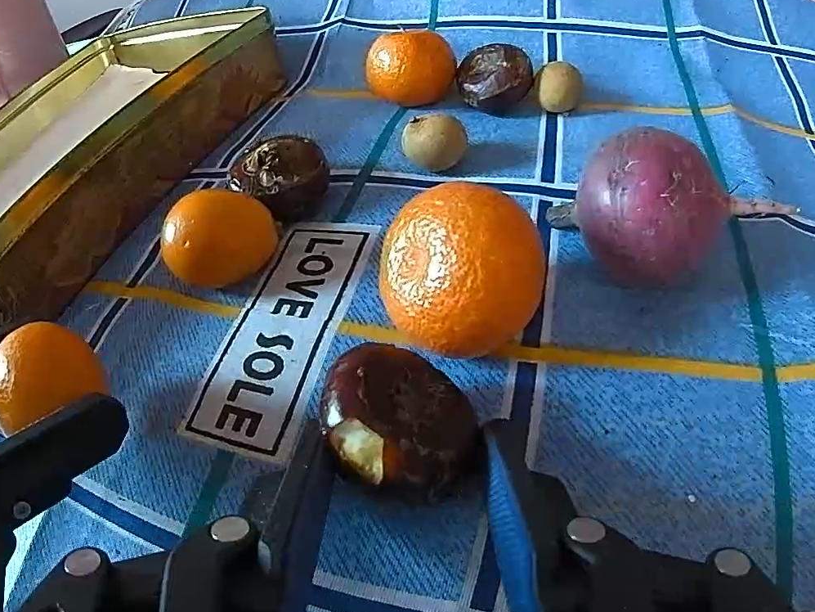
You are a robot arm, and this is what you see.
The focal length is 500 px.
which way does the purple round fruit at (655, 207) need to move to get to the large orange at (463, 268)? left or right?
left
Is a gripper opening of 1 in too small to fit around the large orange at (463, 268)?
yes
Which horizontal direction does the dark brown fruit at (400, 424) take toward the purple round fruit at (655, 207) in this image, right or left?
right
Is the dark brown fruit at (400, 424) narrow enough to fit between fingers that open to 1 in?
no
